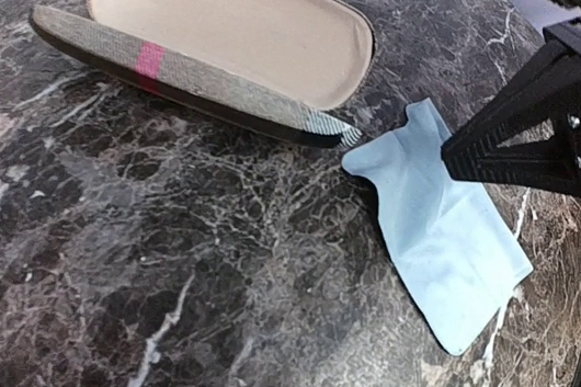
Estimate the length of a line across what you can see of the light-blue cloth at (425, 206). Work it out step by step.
Real size ~ 12.7 cm
Edges: (382, 135), (493, 316)
Size in pixels = sqrt((493 - 382)**2 + (316 - 135)**2) = 212 px
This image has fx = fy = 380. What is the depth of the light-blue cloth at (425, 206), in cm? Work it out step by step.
Distance from the camera = focal length * real size / size in pixels = 380 * 12.7 / 212 = 22.8 cm
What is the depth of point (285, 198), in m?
0.177
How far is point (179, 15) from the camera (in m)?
0.170
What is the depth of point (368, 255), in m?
0.187
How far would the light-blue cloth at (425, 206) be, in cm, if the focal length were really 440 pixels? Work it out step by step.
Distance from the camera = focal length * real size / size in pixels = 440 * 12.7 / 212 = 26.4 cm
